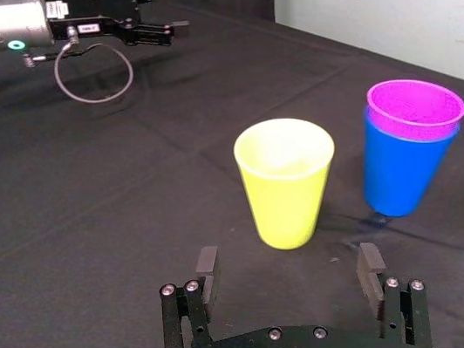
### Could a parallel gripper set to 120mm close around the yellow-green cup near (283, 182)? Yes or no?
Yes.

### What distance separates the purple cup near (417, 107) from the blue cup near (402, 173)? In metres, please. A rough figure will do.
0.06m.

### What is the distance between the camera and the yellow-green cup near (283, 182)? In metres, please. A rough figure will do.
0.20m.

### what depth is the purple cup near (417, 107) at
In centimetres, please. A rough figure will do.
27cm.

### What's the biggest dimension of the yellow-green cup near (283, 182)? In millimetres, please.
95mm.

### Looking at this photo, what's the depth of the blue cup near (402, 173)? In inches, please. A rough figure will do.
10in.

